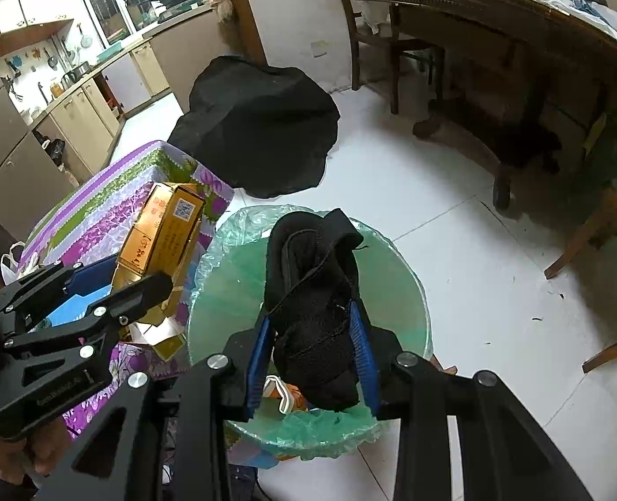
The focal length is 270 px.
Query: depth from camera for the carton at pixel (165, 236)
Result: About 0.150 m
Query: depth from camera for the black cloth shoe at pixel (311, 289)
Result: About 0.098 m
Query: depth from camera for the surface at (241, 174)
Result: About 1.041 m
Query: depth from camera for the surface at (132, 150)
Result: About 1.750 m
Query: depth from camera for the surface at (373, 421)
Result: About 0.180 m
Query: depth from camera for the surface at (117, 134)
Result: About 2.010 m
